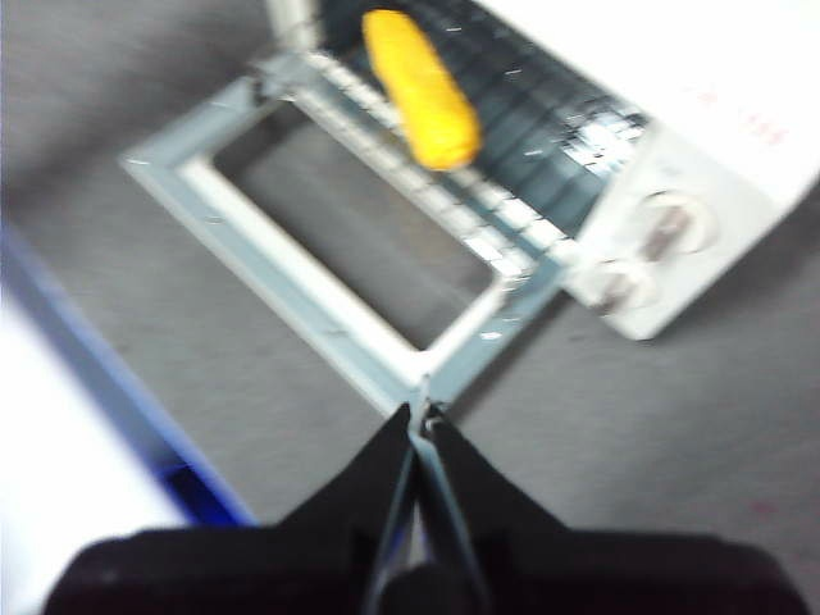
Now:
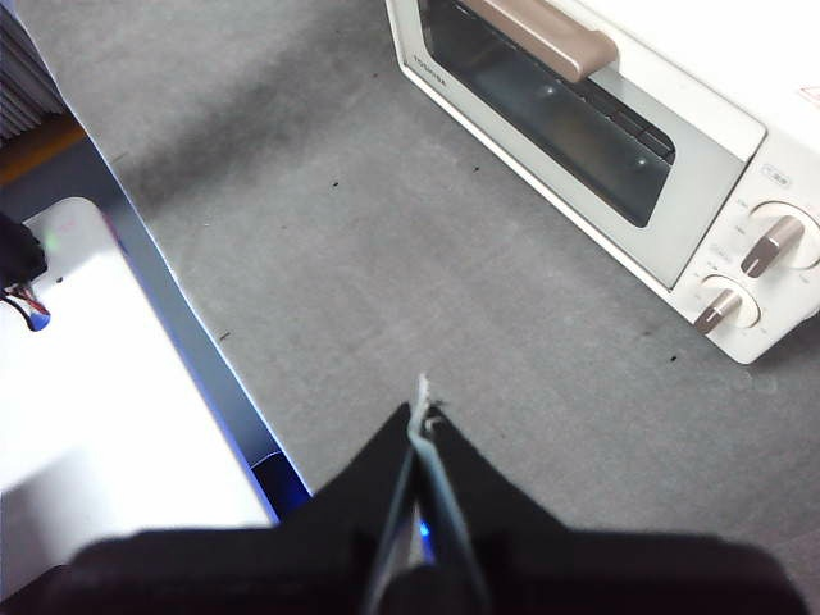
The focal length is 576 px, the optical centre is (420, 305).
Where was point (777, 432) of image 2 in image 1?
[673, 399]
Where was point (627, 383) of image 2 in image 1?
[539, 366]
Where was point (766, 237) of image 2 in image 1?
[660, 226]
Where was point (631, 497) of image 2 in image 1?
[549, 474]
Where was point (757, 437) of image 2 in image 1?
[657, 406]
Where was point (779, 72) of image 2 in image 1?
[666, 70]
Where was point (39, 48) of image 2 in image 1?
out of view
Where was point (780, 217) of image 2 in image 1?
[671, 206]
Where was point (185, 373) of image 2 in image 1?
[79, 395]
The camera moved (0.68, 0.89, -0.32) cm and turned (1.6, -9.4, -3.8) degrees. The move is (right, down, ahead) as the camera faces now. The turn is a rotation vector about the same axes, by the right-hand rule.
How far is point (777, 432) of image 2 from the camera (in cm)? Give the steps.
In image 1: (673, 399)
Lens distortion: small
With the camera's turn undone = (673, 399) rotated by (-1.6, 9.4, 3.8) degrees = (789, 447)
Shift in y = 447 - 432 = 15 px
Pixels from centre = 447 - 305 = 142 px
Depth = (focal length * move down - pixels from centre * move ahead) / shift = (576 * 0.89 - 142 * (-0.32)) / 15 = (512.64 - (-45.44)) / 15 = 558.08 / 15 = 37.2 cm
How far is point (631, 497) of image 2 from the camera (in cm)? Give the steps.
In image 1: (549, 474)
Lens distortion: small
With the camera's turn undone = (549, 474) rotated by (-1.6, 9.4, 3.8) degrees = (642, 513)
Shift in y = 513 - 497 = 16 px
Pixels from centre = 513 - 305 = 208 px
Depth = (focal length * move down - pixels from centre * move ahead) / shift = (576 * 0.89 - 208 * (-0.32)) / 16 = (512.64 - (-66.56)) / 16 = 579.2 / 16 = 36.2 cm
